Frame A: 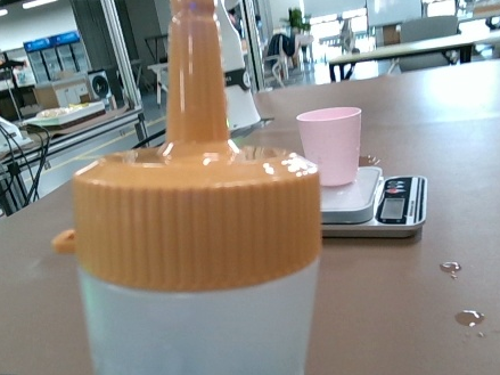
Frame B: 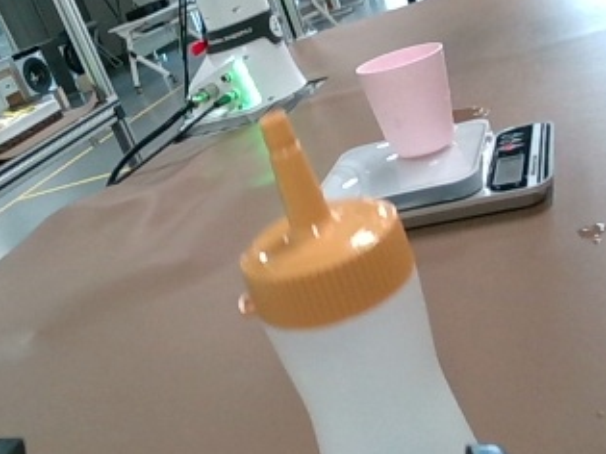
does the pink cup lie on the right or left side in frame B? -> Right
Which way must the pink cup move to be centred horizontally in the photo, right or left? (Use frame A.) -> Left
